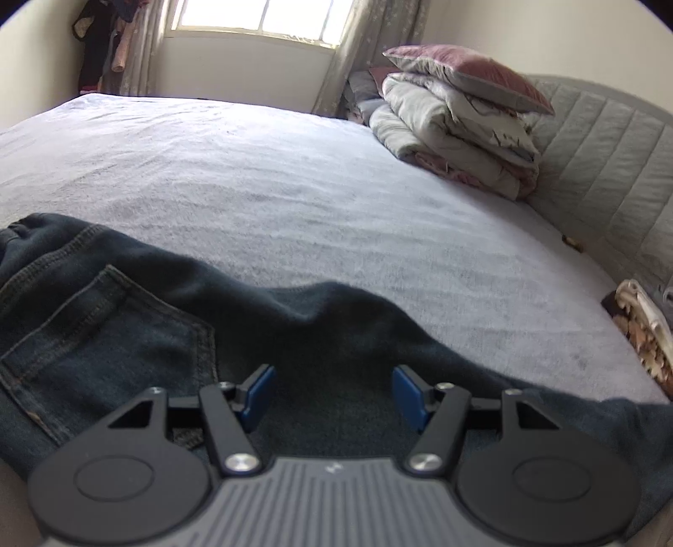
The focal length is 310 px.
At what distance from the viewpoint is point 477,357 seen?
10.23 inches

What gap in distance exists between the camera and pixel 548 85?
912 mm

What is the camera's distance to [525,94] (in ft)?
2.220

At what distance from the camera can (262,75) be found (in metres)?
1.915

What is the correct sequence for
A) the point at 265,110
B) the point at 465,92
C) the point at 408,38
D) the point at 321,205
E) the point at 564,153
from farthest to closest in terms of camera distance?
the point at 408,38 → the point at 265,110 → the point at 564,153 → the point at 465,92 → the point at 321,205

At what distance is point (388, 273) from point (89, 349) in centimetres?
28.2

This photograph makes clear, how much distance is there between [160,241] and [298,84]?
236.3cm

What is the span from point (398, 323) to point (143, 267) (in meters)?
0.174

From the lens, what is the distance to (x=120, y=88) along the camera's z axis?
59.43 inches

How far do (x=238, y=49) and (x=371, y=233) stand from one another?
2.348m

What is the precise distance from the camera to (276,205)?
391mm

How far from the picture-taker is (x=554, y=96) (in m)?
0.887

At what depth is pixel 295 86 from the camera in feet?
6.651

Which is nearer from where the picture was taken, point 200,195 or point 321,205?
point 200,195

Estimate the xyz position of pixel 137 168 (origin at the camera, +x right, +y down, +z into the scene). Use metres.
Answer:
(-0.307, -0.200, 0.392)

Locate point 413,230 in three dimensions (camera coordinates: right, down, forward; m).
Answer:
(0.116, -0.097, 0.446)

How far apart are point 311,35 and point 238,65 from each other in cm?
64.3

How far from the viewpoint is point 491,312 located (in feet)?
1.075

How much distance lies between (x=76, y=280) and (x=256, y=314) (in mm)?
119

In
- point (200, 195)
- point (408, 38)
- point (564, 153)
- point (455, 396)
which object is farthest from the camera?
point (408, 38)

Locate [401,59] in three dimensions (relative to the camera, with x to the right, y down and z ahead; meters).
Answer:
(0.271, -0.959, 0.986)

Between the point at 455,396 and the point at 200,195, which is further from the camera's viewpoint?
the point at 200,195

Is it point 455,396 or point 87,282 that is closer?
point 455,396
